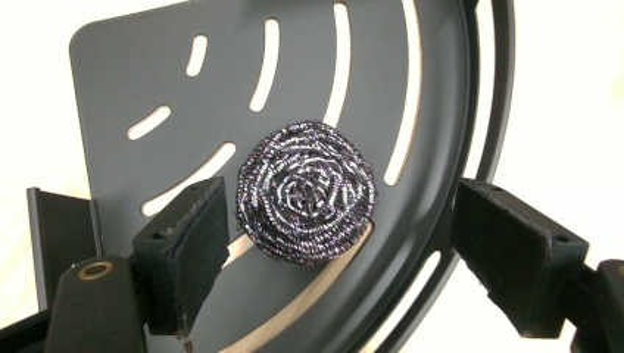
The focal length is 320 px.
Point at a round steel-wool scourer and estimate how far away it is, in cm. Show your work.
Position in the image: (306, 190)
Edges: (255, 244), (354, 146)
Size in the image = √((354 - 255)² + (244 - 146)²) = 139 px
Actual size ≈ 5.7 cm
Depth = focal length × actual size / size in the image = 320 × 5.7 / 139 = 13.1 cm
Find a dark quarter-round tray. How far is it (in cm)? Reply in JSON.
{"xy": [133, 66], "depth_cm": 17.5}
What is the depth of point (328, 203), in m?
0.121
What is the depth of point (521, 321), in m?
0.071
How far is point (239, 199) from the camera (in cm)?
12.9
